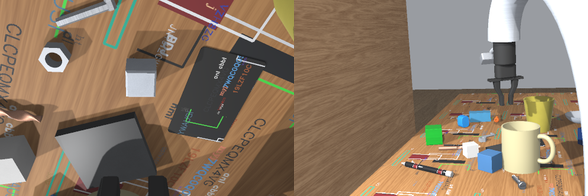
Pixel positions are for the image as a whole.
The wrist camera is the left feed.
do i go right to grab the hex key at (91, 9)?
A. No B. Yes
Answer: A
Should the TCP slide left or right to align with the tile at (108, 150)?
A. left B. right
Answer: A
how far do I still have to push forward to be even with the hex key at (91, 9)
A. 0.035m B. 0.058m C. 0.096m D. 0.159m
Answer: C
